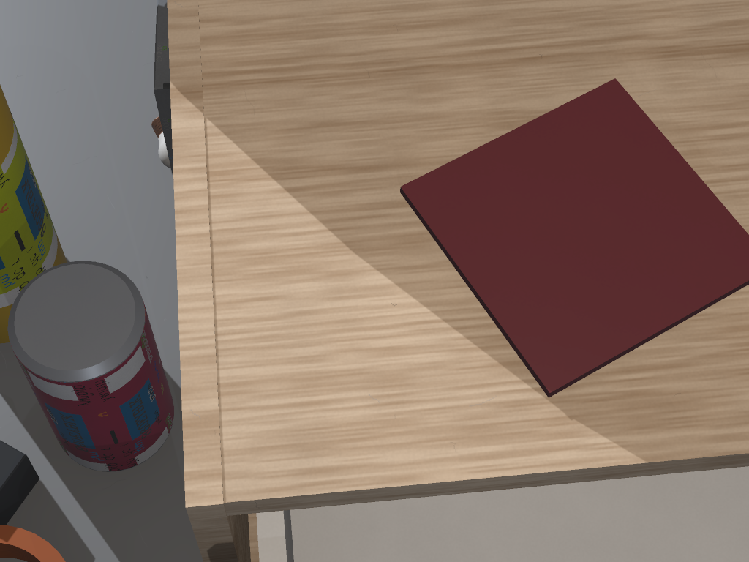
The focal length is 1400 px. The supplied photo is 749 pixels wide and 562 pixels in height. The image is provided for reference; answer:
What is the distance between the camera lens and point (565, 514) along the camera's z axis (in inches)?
19.64

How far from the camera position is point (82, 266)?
2.255 feet

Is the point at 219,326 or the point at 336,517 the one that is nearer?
the point at 219,326

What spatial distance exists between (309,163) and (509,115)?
66mm

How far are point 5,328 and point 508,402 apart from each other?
46.2 cm

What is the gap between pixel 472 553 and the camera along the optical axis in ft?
1.613

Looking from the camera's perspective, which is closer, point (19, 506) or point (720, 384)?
point (720, 384)

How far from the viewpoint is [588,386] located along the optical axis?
0.400 m

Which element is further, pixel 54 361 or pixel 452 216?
pixel 54 361

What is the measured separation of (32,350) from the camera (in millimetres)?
665

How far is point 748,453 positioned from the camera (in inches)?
15.37

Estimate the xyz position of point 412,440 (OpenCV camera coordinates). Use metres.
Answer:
(0.011, 0.045, 0.392)

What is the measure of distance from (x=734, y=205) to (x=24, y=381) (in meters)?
0.481

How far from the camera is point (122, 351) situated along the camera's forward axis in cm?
66.6

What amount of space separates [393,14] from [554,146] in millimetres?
75

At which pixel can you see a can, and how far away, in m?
(93, 364), 0.661 m

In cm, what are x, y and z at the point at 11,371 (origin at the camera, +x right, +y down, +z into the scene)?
(-20.6, 5.1, 79.5)

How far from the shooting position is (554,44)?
18.15 inches
